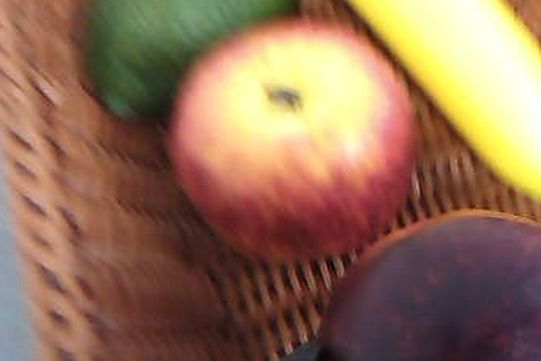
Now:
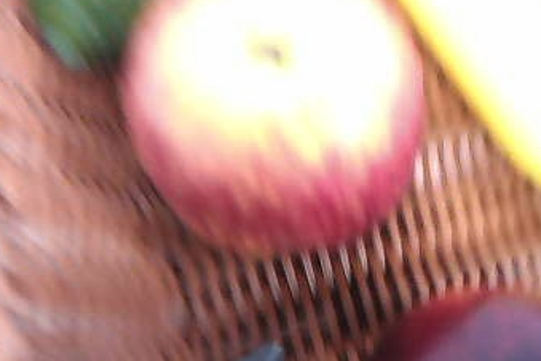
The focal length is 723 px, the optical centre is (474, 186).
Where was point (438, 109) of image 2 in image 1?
[430, 136]
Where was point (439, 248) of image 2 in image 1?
hidden
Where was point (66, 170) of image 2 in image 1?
[122, 203]
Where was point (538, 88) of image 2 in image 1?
[509, 111]
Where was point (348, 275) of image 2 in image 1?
hidden
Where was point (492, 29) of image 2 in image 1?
[467, 65]
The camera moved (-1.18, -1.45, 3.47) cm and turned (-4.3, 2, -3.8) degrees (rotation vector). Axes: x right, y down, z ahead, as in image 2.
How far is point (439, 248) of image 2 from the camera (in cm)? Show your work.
Same point in image 1: hidden, so can't triangulate
Depth ≈ 21.8 cm
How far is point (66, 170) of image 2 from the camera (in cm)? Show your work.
Same point in image 1: (122, 203)
Lens distortion: small
Corrected for the turn = (122, 203) rotated by (4.3, -2, 3.8) degrees = (91, 124)
Shift in y = 124 - 170 = -46 px
Pixels from centre = 124 - 186 = -62 px
Depth = (focal length × move down - pixels from centre × move ahead) / shift = (723 × (-1.45) - (-62) × 3.47) / (-46) = (-1048.35 - (-215.14)) / (-46) = -833.21 / (-46) = 18.1 cm
